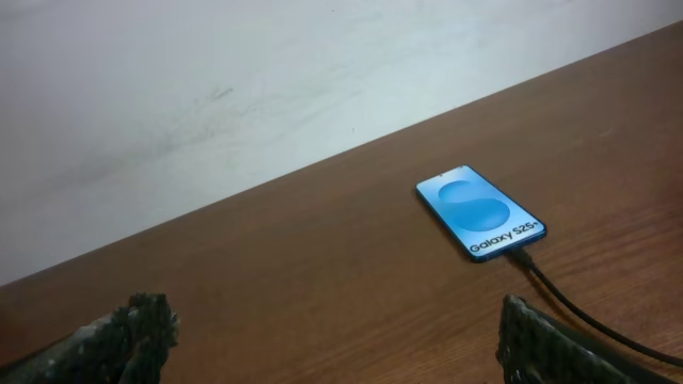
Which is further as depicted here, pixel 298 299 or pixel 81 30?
pixel 81 30

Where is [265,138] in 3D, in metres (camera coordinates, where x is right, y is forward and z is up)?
(-0.133, 0.600, 0.095)

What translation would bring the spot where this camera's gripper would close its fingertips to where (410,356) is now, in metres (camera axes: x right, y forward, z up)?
(0.053, 0.169, -0.092)

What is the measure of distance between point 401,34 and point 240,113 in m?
0.298

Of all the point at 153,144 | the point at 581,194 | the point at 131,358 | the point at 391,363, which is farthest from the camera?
the point at 153,144

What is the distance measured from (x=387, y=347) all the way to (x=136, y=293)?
36.1 centimetres

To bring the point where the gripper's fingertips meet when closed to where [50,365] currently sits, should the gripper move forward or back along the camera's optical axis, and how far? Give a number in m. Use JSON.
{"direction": "back", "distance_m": 0.037}

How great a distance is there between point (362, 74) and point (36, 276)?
67.2 cm

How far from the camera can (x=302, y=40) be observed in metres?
0.545

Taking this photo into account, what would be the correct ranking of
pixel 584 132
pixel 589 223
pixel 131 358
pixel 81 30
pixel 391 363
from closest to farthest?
pixel 131 358 → pixel 391 363 → pixel 589 223 → pixel 584 132 → pixel 81 30

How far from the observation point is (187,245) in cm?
52.8

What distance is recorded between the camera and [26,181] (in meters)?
0.552

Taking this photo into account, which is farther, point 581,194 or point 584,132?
point 584,132

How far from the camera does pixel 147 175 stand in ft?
1.922

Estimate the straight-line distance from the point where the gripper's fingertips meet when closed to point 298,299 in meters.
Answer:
0.273

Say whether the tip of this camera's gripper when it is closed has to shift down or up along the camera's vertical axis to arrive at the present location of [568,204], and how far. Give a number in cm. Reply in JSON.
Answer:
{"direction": "up", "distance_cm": 2.2}

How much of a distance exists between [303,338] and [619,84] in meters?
0.589

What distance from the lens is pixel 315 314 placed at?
12.99 inches

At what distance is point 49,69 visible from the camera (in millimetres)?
495

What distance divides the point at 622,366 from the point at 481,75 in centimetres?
65.6

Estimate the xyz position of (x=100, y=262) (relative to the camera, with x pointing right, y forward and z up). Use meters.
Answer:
(-0.402, 0.571, -0.117)

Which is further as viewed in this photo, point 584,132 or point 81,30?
point 81,30

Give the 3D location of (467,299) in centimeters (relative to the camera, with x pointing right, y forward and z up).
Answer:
(10.6, 29.1, -9.0)

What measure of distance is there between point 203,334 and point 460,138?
17.46 inches

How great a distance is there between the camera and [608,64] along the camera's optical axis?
1.978 feet

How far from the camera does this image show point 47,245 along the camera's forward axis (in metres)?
0.603

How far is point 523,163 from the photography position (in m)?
0.430
